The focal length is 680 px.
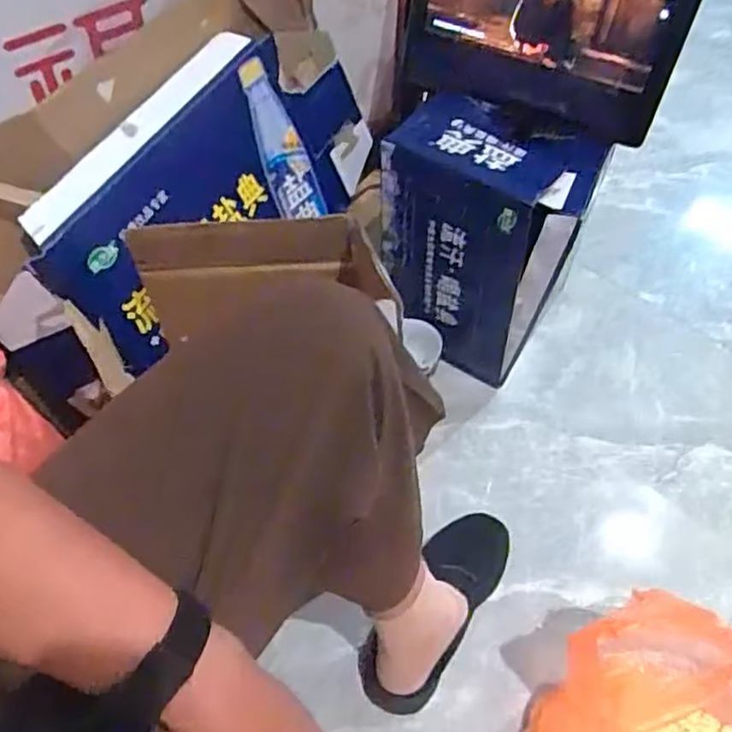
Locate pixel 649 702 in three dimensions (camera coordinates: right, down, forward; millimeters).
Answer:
(278, 330, 666)

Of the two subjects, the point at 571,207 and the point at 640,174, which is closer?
the point at 571,207

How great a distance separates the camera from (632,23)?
75.0 cm

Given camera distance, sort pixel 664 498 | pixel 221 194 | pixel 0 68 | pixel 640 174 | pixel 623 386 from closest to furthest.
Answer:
pixel 0 68 < pixel 221 194 < pixel 664 498 < pixel 623 386 < pixel 640 174

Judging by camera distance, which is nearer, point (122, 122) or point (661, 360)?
point (122, 122)

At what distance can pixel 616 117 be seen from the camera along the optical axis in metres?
0.802

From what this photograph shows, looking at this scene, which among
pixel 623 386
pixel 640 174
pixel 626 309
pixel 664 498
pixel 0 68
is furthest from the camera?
pixel 640 174

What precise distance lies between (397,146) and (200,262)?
29.4 cm

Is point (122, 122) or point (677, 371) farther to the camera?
point (677, 371)

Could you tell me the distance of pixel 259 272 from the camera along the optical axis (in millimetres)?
618

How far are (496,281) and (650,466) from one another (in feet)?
1.096

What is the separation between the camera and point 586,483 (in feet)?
2.907

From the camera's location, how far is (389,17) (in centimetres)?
93.3

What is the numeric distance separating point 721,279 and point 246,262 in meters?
0.906

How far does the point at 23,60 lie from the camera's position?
0.618m

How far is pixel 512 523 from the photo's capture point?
0.846 m

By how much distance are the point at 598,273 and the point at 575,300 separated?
0.080 metres

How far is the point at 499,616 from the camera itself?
77.5 cm

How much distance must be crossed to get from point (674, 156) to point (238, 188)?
1017 millimetres

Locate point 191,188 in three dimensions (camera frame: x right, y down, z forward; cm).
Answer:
(-18.1, -18.4, 70.4)

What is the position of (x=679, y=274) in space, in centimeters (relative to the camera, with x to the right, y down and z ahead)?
(53.4, -15.5, 115.8)

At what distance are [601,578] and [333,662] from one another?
1.070 ft

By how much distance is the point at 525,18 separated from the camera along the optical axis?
0.798m
